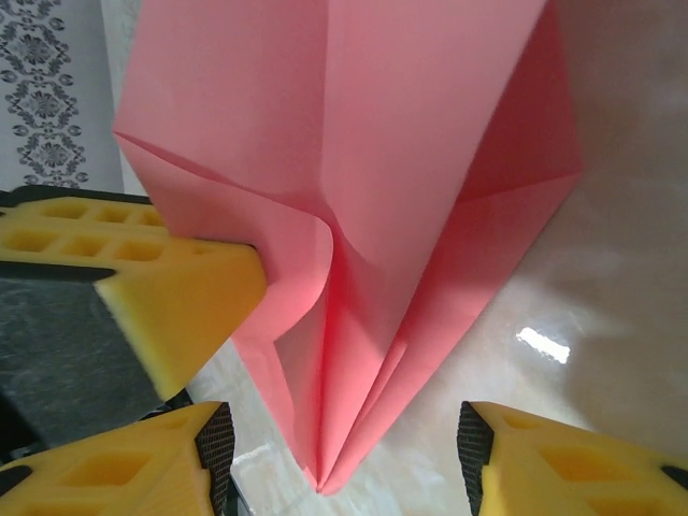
Depth reading at the folded wing at (323, 139)? A rough figure will do.
~10 cm

Find the distance between pixel (253, 215) and the camera. A rough figure will do.
~11 cm

camera to pixel (199, 440) longer than camera to pixel (86, 36)?
no

